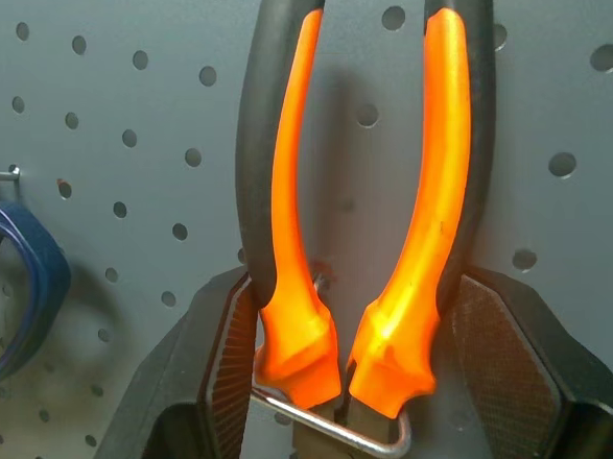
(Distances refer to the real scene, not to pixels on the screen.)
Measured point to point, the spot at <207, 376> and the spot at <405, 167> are 6.7 cm apart.
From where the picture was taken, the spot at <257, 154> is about 7.7 cm away.
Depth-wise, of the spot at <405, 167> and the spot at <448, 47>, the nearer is the spot at <448, 47>.
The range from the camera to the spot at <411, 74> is 9.7 cm.
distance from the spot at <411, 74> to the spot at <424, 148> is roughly 2.4 cm
